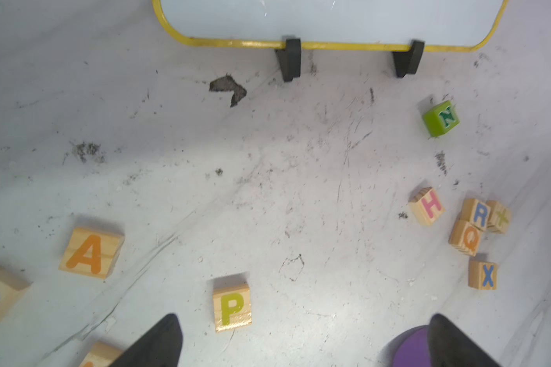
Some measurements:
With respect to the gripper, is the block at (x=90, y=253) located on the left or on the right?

left

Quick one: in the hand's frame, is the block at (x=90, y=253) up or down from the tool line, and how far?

down: 43 mm

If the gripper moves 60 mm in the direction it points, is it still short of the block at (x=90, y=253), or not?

yes

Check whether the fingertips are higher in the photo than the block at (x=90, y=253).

no

